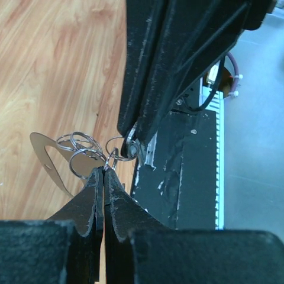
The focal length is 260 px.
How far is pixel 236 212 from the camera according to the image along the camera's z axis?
0.37 m

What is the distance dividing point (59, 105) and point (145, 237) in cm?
35.9

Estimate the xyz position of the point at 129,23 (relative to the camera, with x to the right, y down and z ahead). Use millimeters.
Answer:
(-6, -49, 106)

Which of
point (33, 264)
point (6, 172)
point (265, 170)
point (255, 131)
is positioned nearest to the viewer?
point (33, 264)

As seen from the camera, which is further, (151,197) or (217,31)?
(151,197)

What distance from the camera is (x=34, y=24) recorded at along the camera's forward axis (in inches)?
16.47

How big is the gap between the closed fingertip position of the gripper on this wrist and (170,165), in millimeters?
236

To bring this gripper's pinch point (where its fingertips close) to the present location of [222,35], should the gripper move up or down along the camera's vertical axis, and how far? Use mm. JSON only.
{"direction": "up", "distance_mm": 74}

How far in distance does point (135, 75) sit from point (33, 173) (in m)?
0.25

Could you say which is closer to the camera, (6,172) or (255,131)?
(6,172)

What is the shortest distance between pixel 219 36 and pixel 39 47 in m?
0.35

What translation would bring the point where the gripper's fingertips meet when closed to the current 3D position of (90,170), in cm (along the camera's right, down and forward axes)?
(-0.8, -0.2, 0.3)

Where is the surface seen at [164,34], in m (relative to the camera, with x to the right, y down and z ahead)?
(0.008, -0.042, 0.102)

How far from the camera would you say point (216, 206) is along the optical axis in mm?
367

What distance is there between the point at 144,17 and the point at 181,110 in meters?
0.32

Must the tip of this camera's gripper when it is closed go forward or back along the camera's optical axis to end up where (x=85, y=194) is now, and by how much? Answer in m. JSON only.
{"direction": "back", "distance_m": 0.048}

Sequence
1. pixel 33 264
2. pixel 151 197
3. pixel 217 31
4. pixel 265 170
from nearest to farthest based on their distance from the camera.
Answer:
pixel 33 264 → pixel 217 31 → pixel 151 197 → pixel 265 170

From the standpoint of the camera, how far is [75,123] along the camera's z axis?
14.19 inches

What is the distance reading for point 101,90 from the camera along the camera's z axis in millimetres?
400

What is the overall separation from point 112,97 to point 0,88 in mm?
168

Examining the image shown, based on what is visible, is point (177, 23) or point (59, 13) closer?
point (177, 23)

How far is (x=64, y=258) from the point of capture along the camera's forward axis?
31 mm

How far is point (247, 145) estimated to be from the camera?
436 mm

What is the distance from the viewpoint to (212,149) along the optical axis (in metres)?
0.41

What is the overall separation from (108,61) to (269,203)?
1.093ft

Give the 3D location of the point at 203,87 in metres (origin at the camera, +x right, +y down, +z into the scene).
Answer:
(0.106, -0.096, 0.468)

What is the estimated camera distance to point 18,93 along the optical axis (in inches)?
13.87
